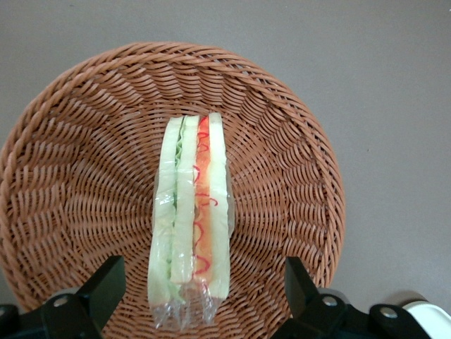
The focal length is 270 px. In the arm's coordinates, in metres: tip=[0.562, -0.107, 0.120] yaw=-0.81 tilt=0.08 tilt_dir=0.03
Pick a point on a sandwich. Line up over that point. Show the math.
Sandwich: pixel (192, 226)
Spot straight below the gripper: (207, 259)
Offset right in the picture ~ -0.009 m
Offset up in the picture ~ 0.018 m
Picture right, in the arm's axes = (cos(yaw), sin(yaw)) = (cos(-0.81), sin(-0.81)) = (0.689, -0.724)
Picture up, in the arm's axes = (-sin(yaw), cos(yaw)) = (0.724, 0.689)
Move = offset right * picture right + offset up * picture up = -0.009 * (0.689, -0.724) + 0.018 * (0.724, 0.689) = (0.007, 0.019) m
New position = tip + move = (0.562, -0.107) + (0.007, 0.019) = (0.569, -0.088) m
Distance to move = sqrt(0.007**2 + 0.019**2) = 0.02025 m
Lined up already (within 0.02 m)? 0.02025 >= 0.02, so no
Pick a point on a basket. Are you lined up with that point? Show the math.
Basket: pixel (63, 169)
Spot straight below the gripper: (207, 259)
Offset right in the picture ~ -0.134 m
Offset up in the picture ~ 0.048 m
Picture right, in the arm's axes = (cos(yaw), sin(yaw)) = (cos(-0.81), sin(-0.81)) = (0.689, -0.724)
Picture up, in the arm's axes = (-sin(yaw), cos(yaw)) = (0.724, 0.689)
Move = offset right * picture right + offset up * picture up = -0.134 * (0.689, -0.724) + 0.048 * (0.724, 0.689) = (-0.058, 0.130) m
New position = tip + move = (0.562, -0.107) + (-0.058, 0.130) = (0.504, 0.023) m
Distance to move = sqrt((-0.058)**2 + 0.130**2) = 0.142 m
Lined up (within 0.02 m)? 0.142 >= 0.02, so no
